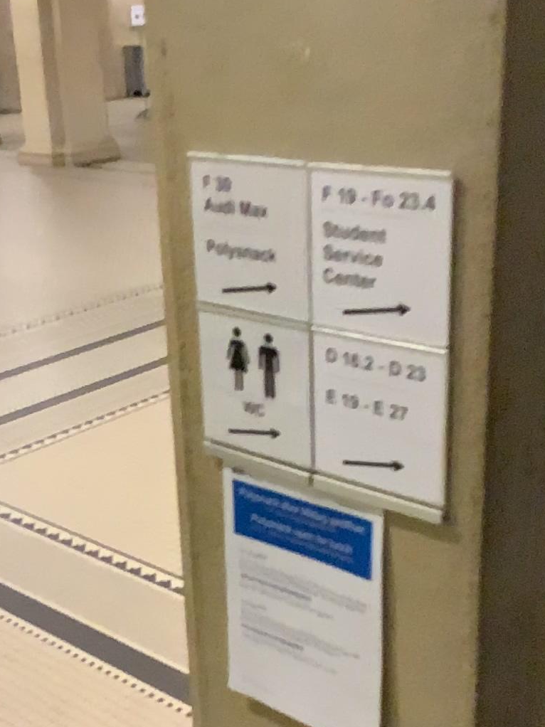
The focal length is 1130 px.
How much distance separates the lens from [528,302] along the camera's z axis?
142 cm

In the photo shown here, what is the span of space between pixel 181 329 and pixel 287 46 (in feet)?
1.69

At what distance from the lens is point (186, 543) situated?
6.45 ft

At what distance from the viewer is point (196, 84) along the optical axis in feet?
5.12

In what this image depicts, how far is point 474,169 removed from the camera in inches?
52.2

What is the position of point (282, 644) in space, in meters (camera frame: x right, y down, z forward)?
(0.02, 0.43, 1.73)

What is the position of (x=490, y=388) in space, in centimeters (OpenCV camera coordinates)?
(27, 3, 141)

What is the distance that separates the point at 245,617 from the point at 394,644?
277 millimetres

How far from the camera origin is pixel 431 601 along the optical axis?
1.54 metres

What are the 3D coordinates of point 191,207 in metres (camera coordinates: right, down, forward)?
(-0.12, -0.22, 1.62)

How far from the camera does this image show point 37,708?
3366 mm

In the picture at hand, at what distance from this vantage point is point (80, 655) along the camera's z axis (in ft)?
12.0

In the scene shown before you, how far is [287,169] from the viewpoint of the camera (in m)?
1.49

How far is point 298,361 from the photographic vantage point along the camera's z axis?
5.12 feet
